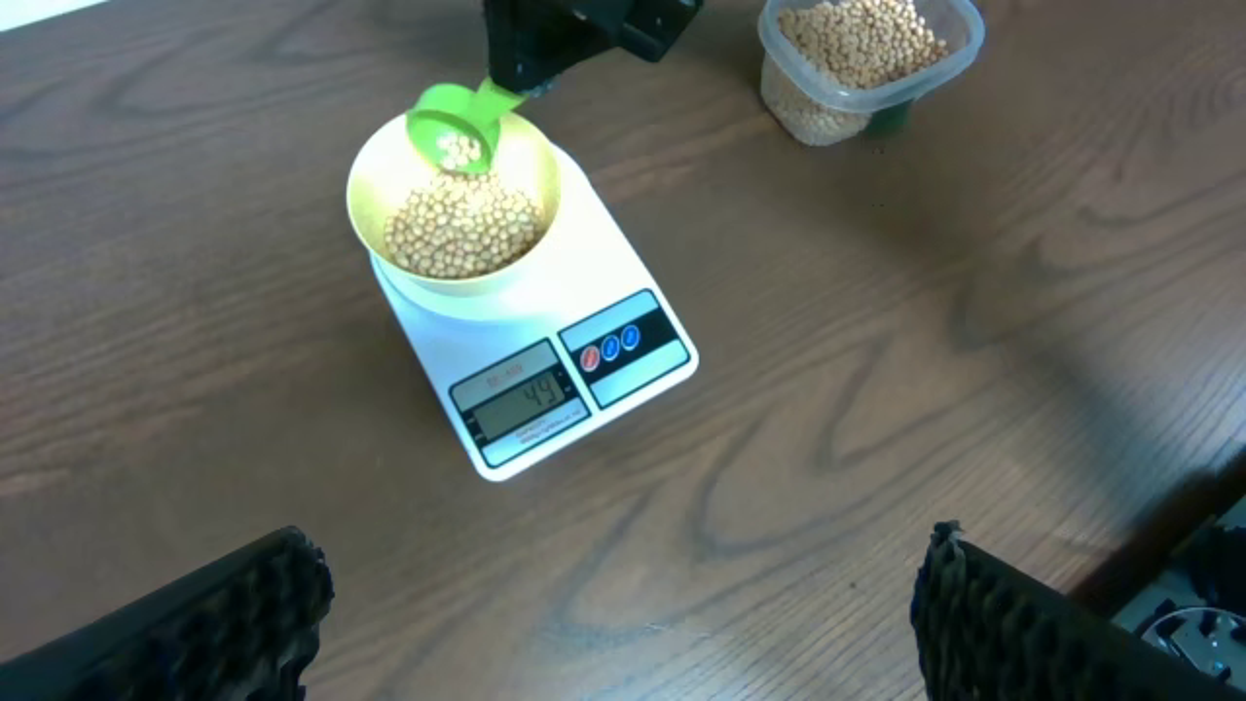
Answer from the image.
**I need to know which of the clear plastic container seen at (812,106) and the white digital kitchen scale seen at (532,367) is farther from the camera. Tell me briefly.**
The more distant is the clear plastic container.

